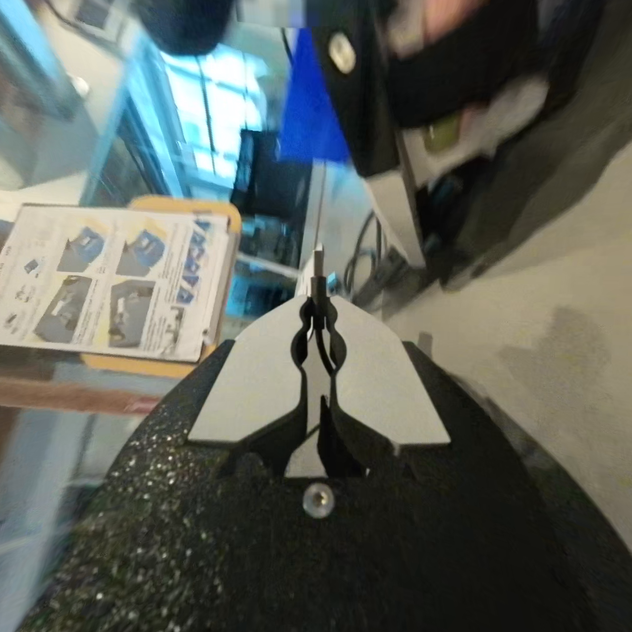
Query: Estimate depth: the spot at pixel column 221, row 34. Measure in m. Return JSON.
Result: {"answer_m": 0.124}
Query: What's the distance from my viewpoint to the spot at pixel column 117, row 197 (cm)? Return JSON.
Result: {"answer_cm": 370.7}
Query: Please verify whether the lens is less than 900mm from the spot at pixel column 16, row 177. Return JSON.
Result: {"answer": false}
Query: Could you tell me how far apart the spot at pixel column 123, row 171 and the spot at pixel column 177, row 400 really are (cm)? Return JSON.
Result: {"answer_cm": 503.5}
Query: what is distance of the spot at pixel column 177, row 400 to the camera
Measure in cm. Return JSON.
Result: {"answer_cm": 7.3}
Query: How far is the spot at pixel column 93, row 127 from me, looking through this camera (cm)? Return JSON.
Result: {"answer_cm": 251.3}
